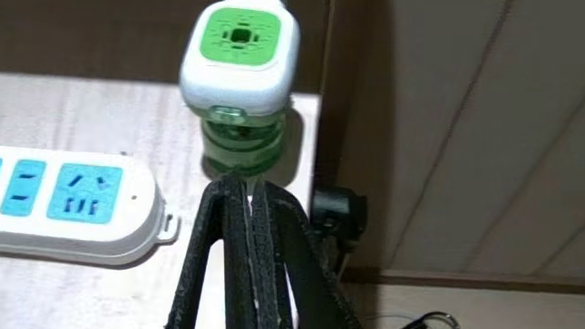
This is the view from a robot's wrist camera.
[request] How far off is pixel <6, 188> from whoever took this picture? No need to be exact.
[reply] Approx. 29 centimetres
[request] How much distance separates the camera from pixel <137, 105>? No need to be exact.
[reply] Approx. 36 centimetres
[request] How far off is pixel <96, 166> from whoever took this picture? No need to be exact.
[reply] Approx. 30 centimetres
